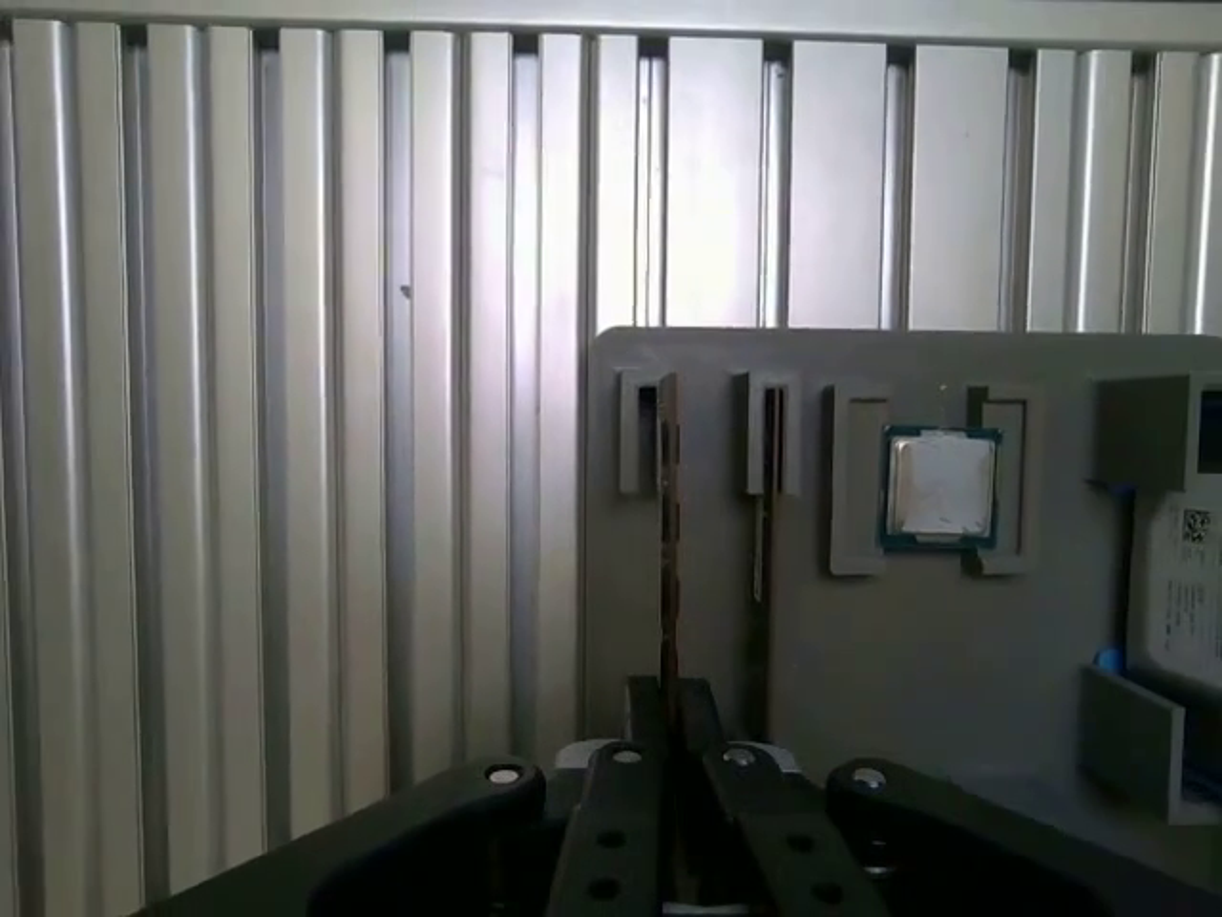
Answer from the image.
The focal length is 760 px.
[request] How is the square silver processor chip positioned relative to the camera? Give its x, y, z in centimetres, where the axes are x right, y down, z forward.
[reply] (9.8, 0.6, 22.4)
